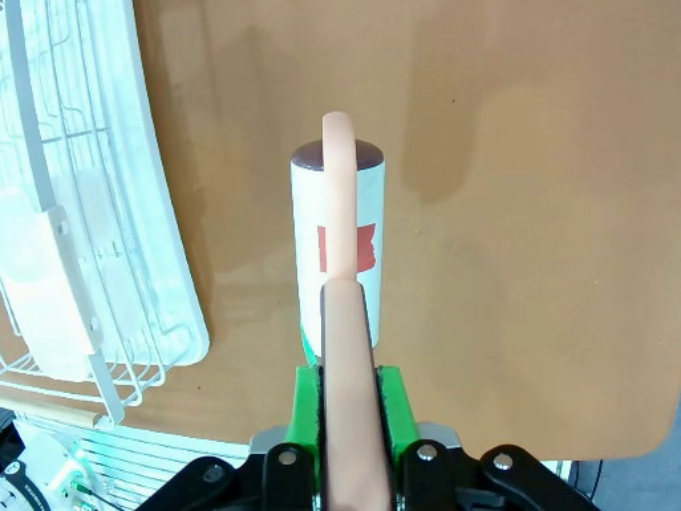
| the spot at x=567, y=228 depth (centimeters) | 33 |
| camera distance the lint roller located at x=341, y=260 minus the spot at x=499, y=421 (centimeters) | -21 |
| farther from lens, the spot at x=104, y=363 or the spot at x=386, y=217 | spot at x=386, y=217 |
